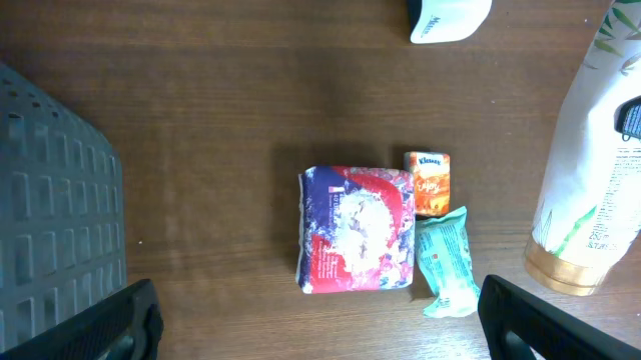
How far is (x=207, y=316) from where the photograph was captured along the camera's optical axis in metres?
0.371

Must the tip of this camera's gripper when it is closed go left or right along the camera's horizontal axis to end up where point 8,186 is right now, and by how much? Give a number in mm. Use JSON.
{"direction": "left", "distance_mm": 183}

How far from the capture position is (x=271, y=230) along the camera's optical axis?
38.8 cm

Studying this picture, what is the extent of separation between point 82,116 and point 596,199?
477mm

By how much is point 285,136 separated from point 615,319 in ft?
1.681

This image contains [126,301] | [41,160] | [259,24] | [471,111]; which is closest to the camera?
[126,301]

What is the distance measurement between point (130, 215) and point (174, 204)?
0.049 meters

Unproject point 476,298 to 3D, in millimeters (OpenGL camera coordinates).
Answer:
(176, -135, -368)

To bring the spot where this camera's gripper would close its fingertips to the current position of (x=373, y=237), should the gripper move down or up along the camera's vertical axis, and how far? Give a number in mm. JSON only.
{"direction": "down", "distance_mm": 26}

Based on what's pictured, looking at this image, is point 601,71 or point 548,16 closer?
point 601,71

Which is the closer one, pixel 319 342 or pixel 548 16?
pixel 319 342

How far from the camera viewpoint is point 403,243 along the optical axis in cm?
35.1

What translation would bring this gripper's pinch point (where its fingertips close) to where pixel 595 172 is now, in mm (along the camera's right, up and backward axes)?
(157, 38, -88)

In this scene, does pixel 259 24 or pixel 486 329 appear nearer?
pixel 486 329

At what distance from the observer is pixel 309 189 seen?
0.346 m

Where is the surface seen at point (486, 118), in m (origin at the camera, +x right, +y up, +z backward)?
(0.222, 0.084, -0.438)

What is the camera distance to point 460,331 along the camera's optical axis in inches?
16.20

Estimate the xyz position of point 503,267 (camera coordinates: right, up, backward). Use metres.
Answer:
(0.239, -0.115, -0.426)

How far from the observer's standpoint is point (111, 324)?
0.252 ft

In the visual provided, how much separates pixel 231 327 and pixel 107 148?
0.242 meters

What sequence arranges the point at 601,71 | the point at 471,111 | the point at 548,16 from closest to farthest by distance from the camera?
1. the point at 601,71
2. the point at 471,111
3. the point at 548,16

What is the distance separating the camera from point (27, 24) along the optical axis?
36.8 centimetres

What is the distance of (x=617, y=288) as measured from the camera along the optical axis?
0.447 meters

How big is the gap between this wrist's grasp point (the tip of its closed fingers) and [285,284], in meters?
0.307

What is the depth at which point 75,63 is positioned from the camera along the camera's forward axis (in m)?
0.372

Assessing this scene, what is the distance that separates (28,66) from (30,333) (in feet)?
1.059

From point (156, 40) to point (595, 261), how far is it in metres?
0.468
